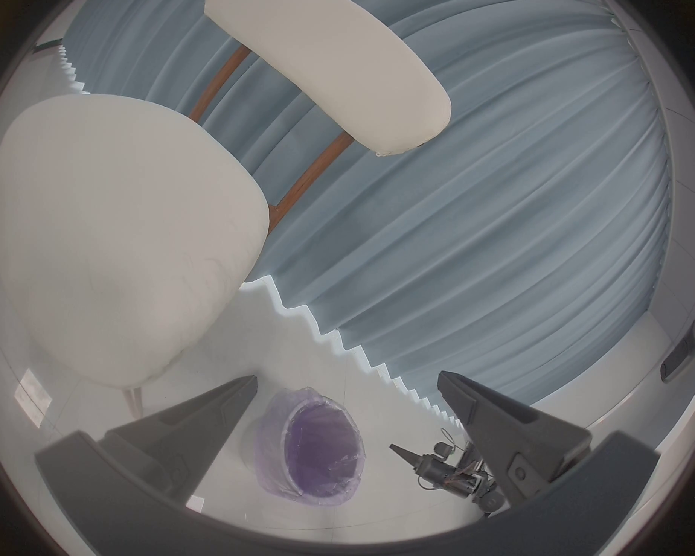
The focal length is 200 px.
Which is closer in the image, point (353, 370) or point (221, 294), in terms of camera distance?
point (221, 294)

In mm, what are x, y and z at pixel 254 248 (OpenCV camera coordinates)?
(-113, -37, 223)

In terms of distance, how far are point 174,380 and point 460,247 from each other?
0.889m

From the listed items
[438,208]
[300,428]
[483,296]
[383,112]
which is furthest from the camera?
[483,296]

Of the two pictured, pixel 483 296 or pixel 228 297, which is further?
pixel 483 296

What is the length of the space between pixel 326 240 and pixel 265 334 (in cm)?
39.4

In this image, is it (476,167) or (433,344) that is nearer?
(476,167)

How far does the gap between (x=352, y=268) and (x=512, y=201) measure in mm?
596

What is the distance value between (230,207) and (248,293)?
536 millimetres

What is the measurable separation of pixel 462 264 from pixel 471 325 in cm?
40.6

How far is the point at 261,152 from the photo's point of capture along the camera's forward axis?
459 mm

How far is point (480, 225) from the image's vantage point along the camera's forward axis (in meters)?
0.539

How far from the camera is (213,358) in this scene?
0.455 meters

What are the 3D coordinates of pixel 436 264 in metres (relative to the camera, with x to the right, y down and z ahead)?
(0.290, -0.046, 0.608)

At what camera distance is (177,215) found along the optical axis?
149mm

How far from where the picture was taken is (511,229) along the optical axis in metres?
0.575

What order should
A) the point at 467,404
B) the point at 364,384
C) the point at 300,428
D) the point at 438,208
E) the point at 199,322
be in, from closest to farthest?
the point at 467,404, the point at 199,322, the point at 300,428, the point at 438,208, the point at 364,384

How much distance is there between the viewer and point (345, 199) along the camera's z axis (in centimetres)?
58.2

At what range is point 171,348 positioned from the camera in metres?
0.099

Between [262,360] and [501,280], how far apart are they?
972 millimetres

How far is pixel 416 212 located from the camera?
0.544m

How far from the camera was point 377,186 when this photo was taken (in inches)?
22.42

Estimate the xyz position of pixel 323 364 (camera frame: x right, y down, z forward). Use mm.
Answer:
(-101, 361, 773)
